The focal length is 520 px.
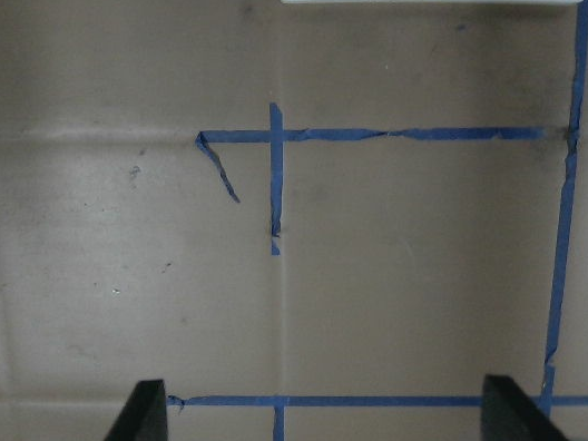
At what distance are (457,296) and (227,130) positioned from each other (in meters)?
0.241

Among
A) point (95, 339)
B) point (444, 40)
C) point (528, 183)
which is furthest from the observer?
point (95, 339)

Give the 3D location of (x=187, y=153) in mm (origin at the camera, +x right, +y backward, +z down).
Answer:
(-88, -423, -56)

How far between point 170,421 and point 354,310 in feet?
0.655

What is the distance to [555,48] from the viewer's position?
1.326 ft

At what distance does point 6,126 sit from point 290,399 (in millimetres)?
339

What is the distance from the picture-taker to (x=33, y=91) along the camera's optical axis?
41.1 cm

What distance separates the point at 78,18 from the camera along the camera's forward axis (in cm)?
39.8

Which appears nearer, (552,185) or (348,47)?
(348,47)

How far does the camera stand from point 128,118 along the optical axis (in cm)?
41.6

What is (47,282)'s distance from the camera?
44.9 centimetres

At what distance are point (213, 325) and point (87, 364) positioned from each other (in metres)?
0.122

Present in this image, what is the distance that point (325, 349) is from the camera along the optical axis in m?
0.464

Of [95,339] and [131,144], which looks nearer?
[131,144]

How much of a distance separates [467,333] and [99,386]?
0.333 m

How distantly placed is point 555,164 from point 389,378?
231 millimetres

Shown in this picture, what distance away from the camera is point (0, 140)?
42.0cm

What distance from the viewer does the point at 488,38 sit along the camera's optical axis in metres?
0.402

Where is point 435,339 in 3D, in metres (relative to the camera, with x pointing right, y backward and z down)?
(0.125, -0.462, 0.104)

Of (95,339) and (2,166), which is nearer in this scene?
(2,166)

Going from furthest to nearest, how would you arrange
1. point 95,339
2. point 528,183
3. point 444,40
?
point 95,339 → point 528,183 → point 444,40

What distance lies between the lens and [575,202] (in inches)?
17.04

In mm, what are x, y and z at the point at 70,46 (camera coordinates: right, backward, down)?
(-177, -403, -138)
